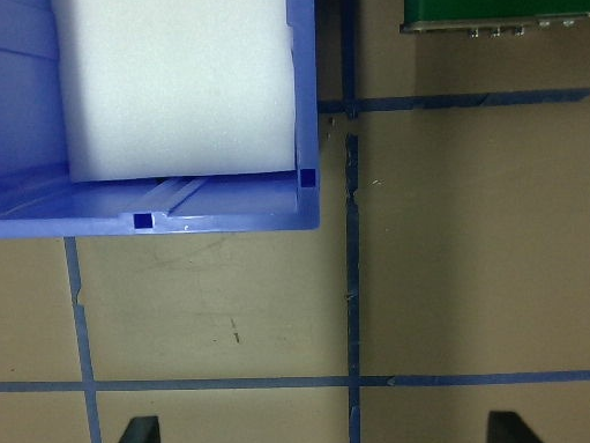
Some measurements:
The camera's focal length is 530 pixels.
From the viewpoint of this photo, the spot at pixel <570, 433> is 48 centimeters away.
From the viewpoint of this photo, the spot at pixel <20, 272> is 46 centimeters away.
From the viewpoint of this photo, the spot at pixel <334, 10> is 40 centimeters away.
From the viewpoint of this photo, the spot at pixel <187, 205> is 33 centimeters away.
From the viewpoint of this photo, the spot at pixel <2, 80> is 32 centimeters away.
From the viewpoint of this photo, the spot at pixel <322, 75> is 42 centimeters away.
